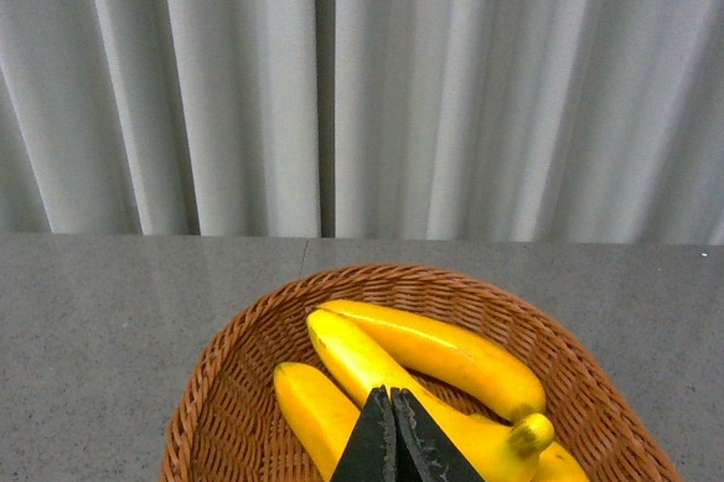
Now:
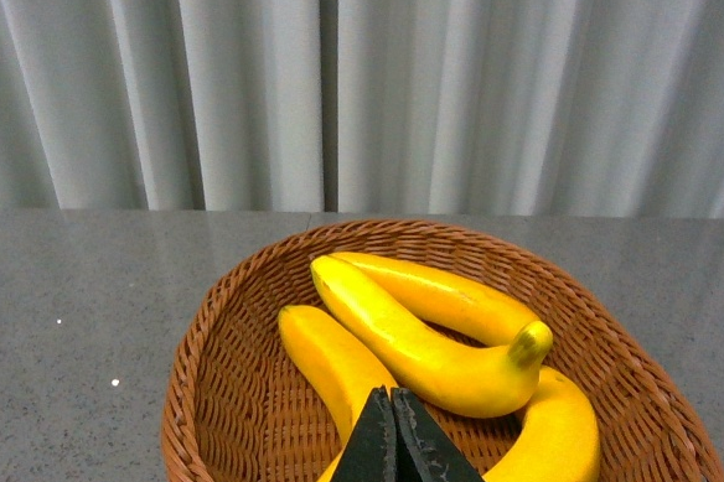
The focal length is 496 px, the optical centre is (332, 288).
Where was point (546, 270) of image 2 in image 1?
[546, 327]
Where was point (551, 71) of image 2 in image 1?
[552, 98]
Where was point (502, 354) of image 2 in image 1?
[502, 440]
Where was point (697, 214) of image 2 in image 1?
[698, 240]
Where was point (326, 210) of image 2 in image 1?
[323, 235]
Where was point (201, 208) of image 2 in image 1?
[196, 233]
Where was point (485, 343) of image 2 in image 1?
[484, 403]
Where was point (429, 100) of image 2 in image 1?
[428, 126]
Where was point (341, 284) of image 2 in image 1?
[338, 341]
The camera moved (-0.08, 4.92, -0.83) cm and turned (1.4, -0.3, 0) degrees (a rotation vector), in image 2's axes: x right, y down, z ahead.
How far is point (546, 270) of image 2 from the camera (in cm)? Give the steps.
Match in image 1: (546, 327)
Lens distortion: small
With the camera's turn undone = (546, 327) rotated by (-1.4, 0.3, 0) degrees = (550, 339)
Parallax in y = 339 − 270 = 69 px
Pixels from centre = 339 − 288 = 51 px
Depth = (focal length × move down − pixels from centre × move ahead) / parallax = (496 × 4.92 − 51 × (-0.83)) / 69 = (2440.32 − (-42.33)) / 69 = 2482.65 / 69 = 36.0 cm
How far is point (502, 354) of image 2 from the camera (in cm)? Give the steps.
Match in image 1: (502, 440)
Lens distortion: small
With the camera's turn undone = (502, 440) rotated by (-1.4, 0.3, 0) degrees = (506, 454)
Parallax in y = 454 − 354 = 100 px
Pixels from centre = 454 − 288 = 166 px
Depth = (focal length × move down − pixels from centre × move ahead) / parallax = (496 × 4.92 − 166 × (-0.83)) / 100 = (2440.32 − (-137.78)) / 100 = 2578.1 / 100 = 25.8 cm
